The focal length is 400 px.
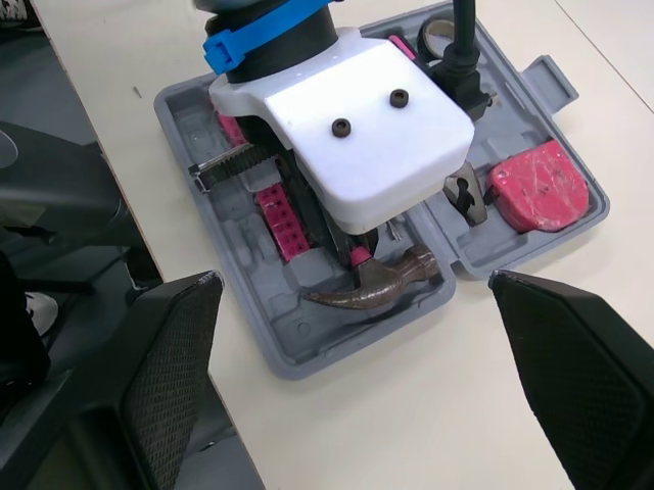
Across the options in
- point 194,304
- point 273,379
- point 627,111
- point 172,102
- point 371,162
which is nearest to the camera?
point 194,304

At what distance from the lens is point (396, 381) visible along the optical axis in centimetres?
23.1

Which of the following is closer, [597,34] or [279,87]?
[279,87]

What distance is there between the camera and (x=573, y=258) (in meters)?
0.27

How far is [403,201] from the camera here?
0.12 meters

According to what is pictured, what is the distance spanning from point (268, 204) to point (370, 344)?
0.10m

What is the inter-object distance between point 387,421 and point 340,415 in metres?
0.03

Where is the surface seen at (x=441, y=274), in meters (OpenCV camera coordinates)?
(0.067, 0.016, 0.236)

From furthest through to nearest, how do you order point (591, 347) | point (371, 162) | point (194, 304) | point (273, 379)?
point (273, 379), point (371, 162), point (194, 304), point (591, 347)

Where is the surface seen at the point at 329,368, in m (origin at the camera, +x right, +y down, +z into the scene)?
(0.001, 0.069, 0.229)

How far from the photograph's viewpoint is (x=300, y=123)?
0.12 meters

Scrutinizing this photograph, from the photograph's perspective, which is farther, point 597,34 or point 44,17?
point 597,34

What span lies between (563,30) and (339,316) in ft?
1.02

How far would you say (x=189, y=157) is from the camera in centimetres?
24.7

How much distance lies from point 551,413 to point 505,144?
0.24 meters

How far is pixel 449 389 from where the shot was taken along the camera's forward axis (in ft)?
0.76

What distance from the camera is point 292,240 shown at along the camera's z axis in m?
0.23

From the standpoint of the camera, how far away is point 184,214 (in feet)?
0.82

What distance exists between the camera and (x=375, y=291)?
225 mm

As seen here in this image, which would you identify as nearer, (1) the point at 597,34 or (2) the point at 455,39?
(2) the point at 455,39

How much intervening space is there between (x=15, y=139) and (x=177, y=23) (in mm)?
170

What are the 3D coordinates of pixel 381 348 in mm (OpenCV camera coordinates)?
(32, 60, 236)

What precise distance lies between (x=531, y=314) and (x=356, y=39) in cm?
10.8
